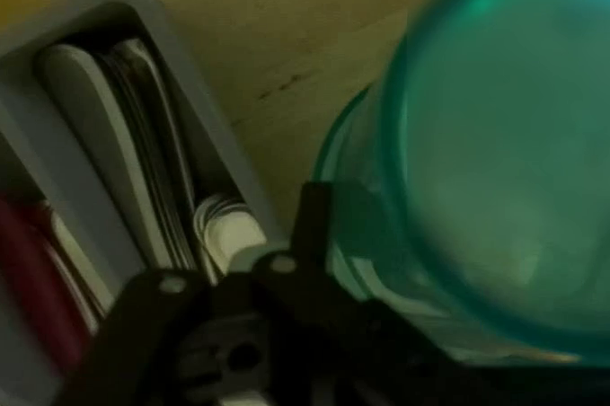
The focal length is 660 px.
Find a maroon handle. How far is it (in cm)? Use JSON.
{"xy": [11, 240], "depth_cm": 24.1}
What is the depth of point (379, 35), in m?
0.243
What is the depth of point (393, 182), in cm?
10.5
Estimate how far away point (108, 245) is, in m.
0.223
